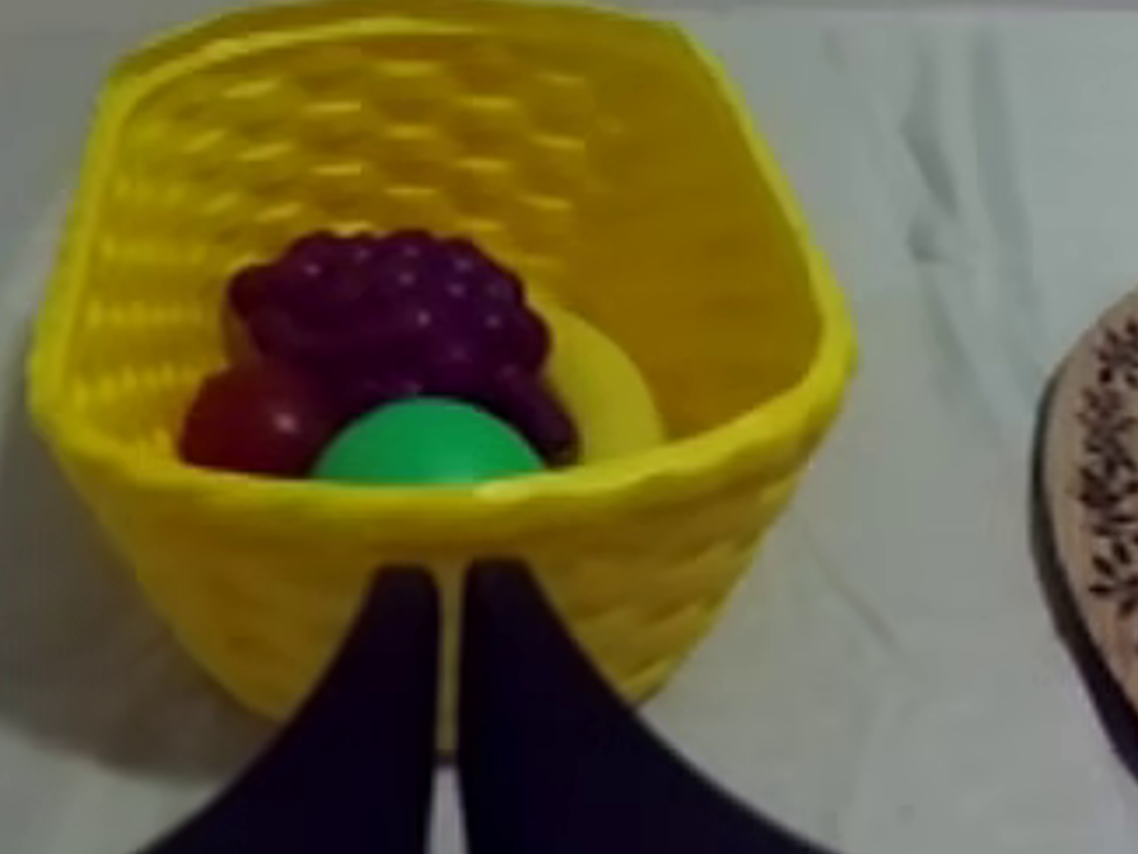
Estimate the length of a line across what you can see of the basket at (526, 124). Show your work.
Physical size ~ 19.2 cm
Edge pixels: (29, 368), (847, 328)
Size in the image = sqrt((847 - 29)**2 + (368 - 328)**2) = 819 px
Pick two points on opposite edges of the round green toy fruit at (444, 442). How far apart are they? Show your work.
Physical size ~ 4.9 cm
Edge pixels: (330, 442), (526, 442)
Size in the image = 526 - 330 = 196 px
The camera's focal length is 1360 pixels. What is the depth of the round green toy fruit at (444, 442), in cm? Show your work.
Depth = focal length * physical size / size in the image = 1360 * 4.9 / 196 = 34.0 cm
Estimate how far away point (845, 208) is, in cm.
52.4
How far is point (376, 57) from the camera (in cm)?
45.4
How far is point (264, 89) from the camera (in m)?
0.450
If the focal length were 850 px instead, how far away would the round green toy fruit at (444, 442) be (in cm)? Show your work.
Depth = focal length * physical size / size in the image = 850 * 4.9 / 196 = 21.2 cm
